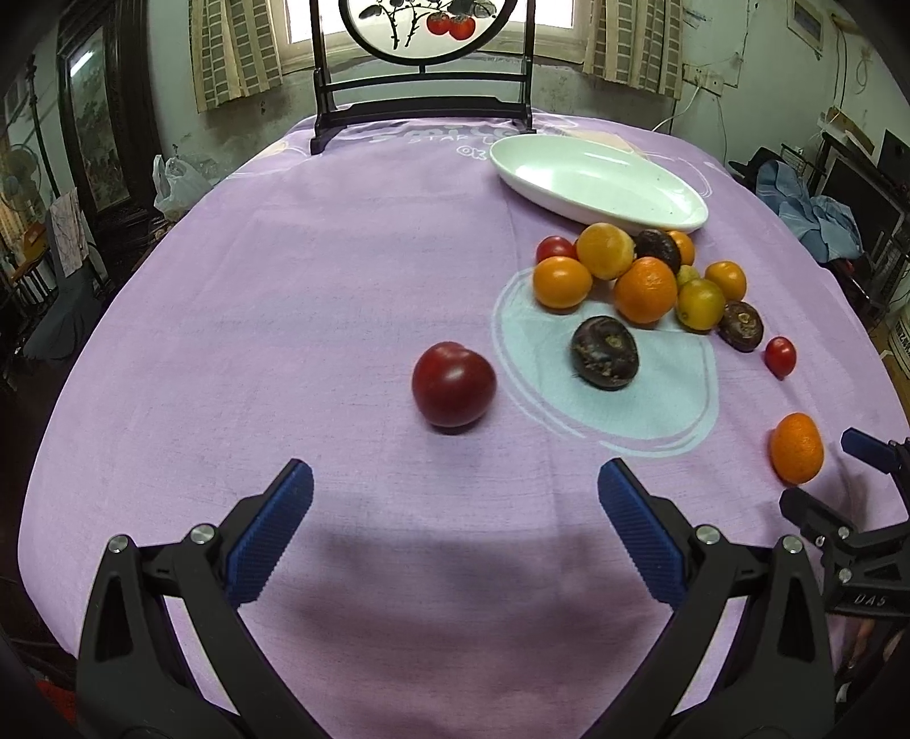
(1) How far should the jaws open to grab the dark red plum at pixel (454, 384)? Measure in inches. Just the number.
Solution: 1.5
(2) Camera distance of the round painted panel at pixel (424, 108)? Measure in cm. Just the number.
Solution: 47.2
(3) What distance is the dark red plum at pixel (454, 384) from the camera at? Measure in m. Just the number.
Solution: 0.148
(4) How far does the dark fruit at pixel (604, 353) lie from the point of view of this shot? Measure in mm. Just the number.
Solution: 175
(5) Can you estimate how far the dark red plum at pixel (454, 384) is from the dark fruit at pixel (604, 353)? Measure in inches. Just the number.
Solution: 3.4
